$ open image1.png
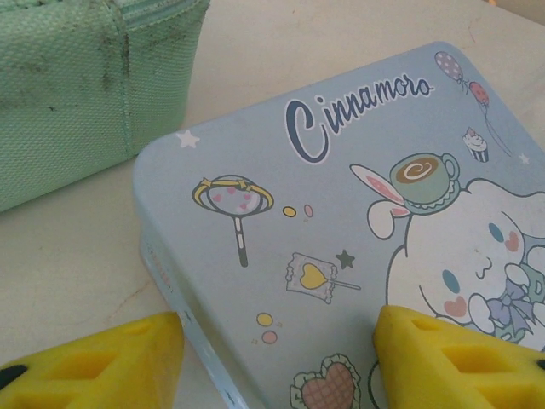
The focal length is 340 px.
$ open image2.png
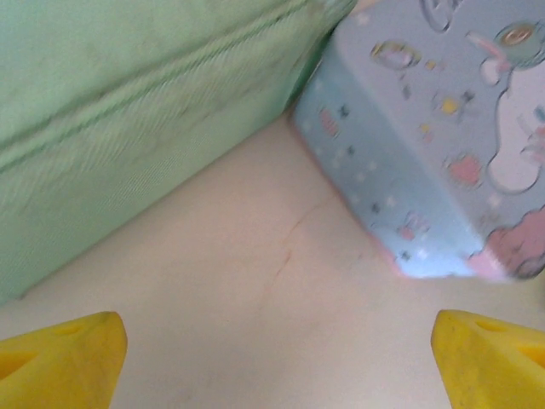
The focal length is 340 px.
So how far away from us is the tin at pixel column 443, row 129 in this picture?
5.6 in
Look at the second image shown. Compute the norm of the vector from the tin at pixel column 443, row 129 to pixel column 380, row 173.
1.3 in
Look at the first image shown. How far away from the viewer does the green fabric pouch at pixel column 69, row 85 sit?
4.0 in
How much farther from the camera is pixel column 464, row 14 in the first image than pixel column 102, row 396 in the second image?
10.7 in
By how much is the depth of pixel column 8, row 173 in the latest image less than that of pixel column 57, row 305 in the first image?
1.9 in
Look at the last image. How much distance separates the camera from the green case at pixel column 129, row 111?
3.8 in
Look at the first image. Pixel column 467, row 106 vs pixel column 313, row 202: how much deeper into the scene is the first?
1.9 in
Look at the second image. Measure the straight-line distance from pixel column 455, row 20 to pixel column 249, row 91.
4.3 in
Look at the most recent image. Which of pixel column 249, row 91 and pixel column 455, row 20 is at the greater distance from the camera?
Pixel column 455, row 20
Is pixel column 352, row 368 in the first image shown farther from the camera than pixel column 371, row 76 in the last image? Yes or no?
No
